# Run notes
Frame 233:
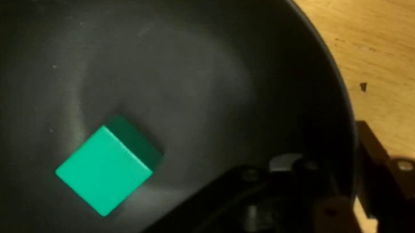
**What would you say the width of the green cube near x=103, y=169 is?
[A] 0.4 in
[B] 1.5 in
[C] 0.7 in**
B

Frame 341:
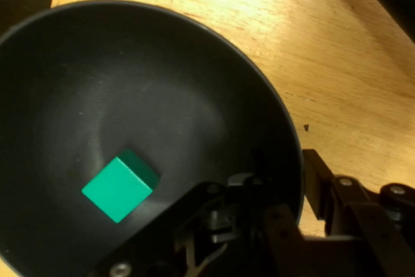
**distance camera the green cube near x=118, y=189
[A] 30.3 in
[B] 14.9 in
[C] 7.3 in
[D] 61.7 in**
C

